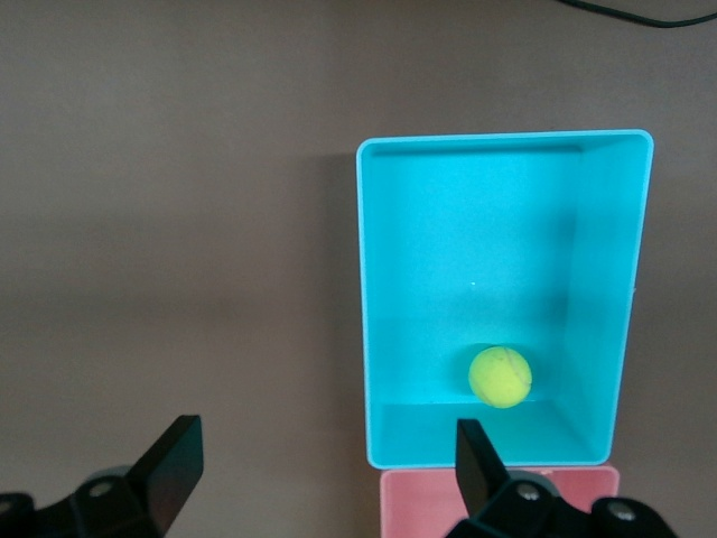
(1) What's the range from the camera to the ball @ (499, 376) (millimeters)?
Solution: Approx. 456 millimeters.
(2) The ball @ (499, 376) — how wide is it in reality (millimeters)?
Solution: Approx. 65 millimeters.
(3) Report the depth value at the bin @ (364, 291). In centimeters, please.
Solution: Approx. 38.5 centimeters.
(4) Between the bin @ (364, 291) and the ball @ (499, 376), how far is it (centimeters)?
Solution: Approx. 18.4 centimeters.
